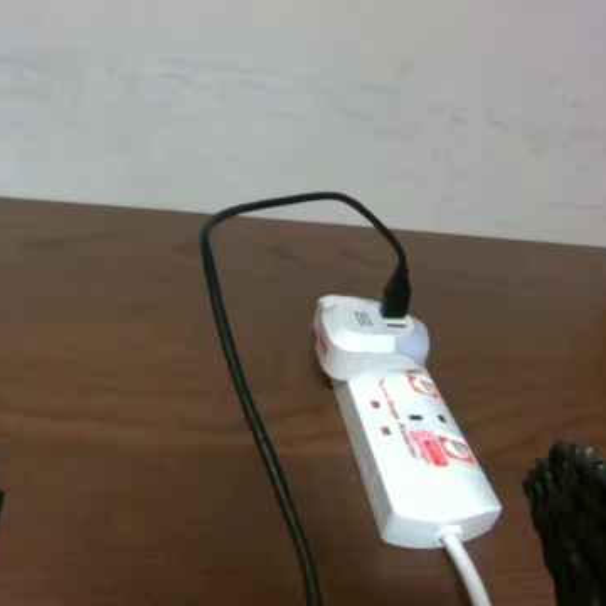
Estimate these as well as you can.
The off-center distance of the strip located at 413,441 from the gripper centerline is 9.3 cm to the right.
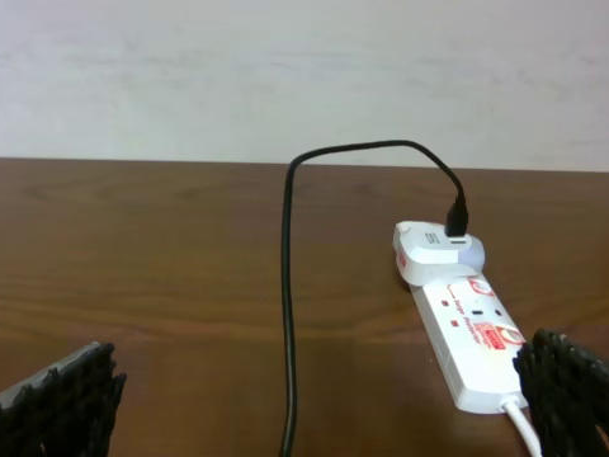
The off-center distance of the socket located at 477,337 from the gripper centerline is 12.2 cm to the right.
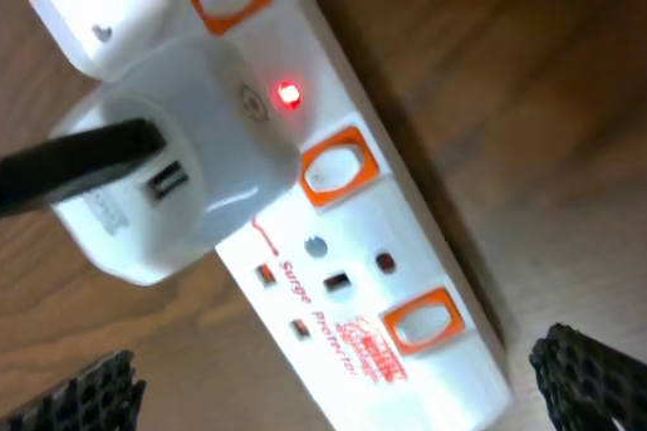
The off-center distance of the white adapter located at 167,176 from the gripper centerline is 3.4 cm to the left.
